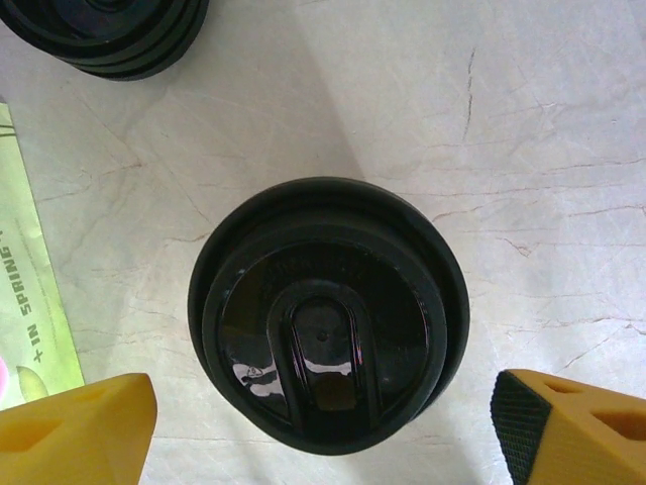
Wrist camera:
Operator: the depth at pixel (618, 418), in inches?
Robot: 2.8 inches.
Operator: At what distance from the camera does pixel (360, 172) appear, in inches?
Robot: 8.7 inches.
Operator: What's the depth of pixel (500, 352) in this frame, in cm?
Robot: 24.1 centimetres.
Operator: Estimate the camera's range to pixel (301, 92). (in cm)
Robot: 21.2 centimetres.
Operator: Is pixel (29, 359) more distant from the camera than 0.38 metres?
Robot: No.
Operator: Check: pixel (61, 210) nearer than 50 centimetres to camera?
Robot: Yes.
